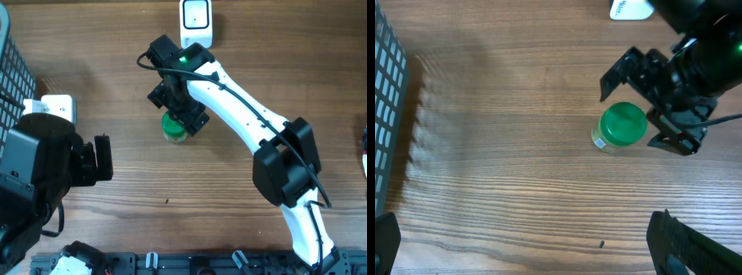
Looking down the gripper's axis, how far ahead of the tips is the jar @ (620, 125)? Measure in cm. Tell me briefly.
Around 27.5cm to go.
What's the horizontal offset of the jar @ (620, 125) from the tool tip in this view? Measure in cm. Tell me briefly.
14.5cm right, approximately.
